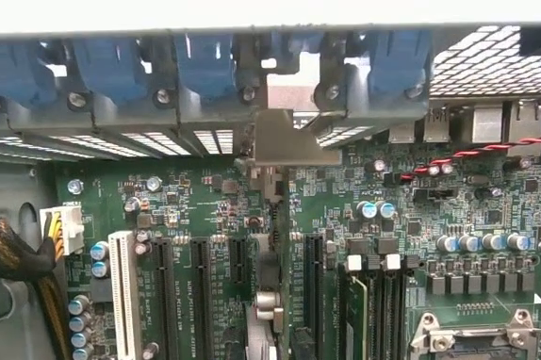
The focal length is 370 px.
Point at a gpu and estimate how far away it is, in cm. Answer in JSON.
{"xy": [266, 325], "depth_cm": 15.0}
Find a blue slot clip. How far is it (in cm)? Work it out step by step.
Location: (205, 66)
Edges: (179, 68), (233, 64)
Size in pixels = sqrt((233 - 179)**2 + (68 - 64)**2) = 54 px
Physical size ~ 1.1 cm
Depth = focal length * physical size / size in pixels = 370 * 1.1 / 54 = 7.5 cm
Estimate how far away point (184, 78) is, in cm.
7.8
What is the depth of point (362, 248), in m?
0.200
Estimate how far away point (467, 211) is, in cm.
20.6
